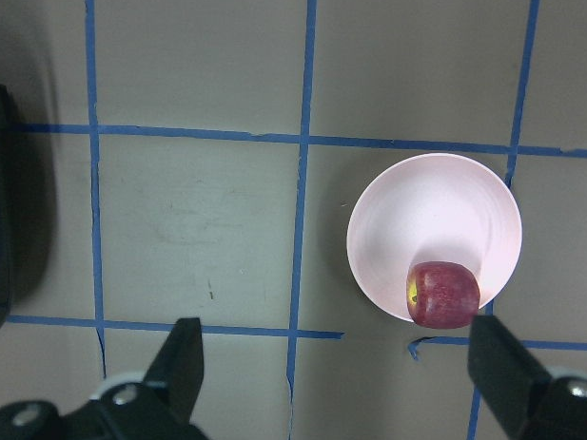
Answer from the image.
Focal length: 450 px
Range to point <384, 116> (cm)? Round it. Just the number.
50

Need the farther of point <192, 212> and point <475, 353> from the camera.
point <192, 212>

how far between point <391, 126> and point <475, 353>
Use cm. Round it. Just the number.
39

